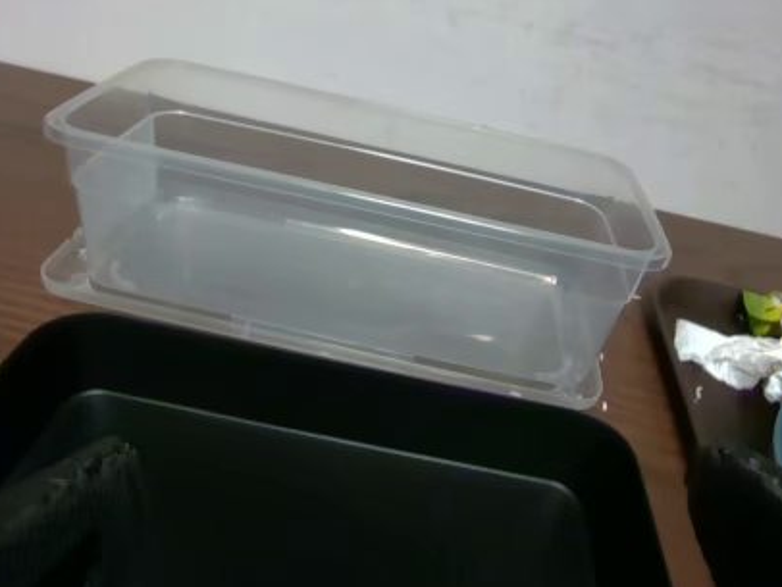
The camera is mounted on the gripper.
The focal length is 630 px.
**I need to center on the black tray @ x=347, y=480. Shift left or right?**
left

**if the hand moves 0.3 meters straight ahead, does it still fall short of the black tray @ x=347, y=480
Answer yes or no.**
no

